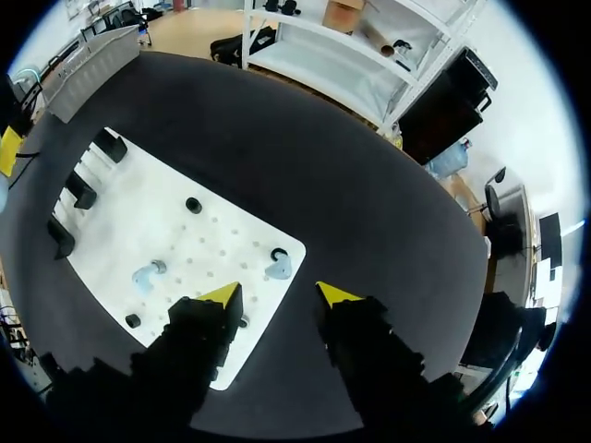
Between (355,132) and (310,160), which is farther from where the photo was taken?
(355,132)

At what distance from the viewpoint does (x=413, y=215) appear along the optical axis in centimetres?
20.2

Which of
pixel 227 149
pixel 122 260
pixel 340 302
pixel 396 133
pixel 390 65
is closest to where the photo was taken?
pixel 340 302

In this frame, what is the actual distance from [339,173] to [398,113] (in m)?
1.150

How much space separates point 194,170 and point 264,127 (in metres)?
0.087

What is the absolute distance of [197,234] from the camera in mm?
151

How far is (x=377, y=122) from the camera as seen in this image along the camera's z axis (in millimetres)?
1097

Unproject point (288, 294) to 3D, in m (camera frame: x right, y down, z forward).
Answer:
(0.004, 0.067, 0.156)

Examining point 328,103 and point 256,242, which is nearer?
point 256,242

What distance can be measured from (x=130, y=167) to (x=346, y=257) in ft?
0.778

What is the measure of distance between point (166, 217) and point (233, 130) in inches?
4.38

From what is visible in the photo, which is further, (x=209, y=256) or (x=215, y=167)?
(x=215, y=167)

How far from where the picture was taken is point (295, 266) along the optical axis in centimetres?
15.9

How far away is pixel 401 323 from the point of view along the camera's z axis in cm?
16.4

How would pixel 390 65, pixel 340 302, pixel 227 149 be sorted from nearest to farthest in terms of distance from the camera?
pixel 340 302 → pixel 227 149 → pixel 390 65

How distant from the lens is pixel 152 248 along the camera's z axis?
5.50 inches

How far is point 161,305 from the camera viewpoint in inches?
5.06

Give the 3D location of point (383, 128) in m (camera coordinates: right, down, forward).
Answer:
(0.671, -0.585, 1.104)

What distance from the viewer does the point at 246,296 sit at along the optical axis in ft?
0.475

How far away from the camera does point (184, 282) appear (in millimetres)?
138

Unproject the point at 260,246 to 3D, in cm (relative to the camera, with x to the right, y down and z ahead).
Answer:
(-1.9, 2.6, 15.8)

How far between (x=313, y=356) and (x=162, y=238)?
0.171 metres

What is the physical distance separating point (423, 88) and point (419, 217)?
1032 mm
